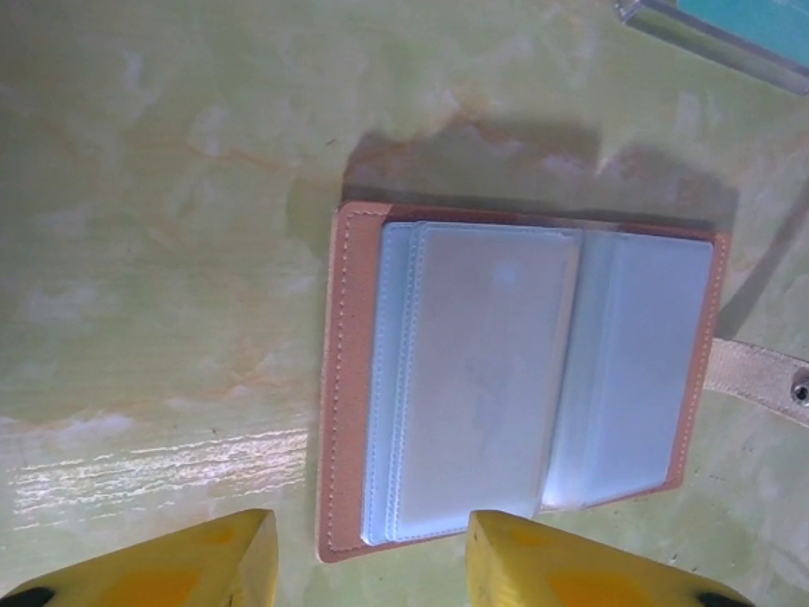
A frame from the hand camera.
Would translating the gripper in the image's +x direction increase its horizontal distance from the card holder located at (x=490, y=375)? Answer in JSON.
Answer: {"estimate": false}
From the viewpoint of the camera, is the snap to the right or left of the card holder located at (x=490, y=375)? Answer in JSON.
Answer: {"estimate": "right"}
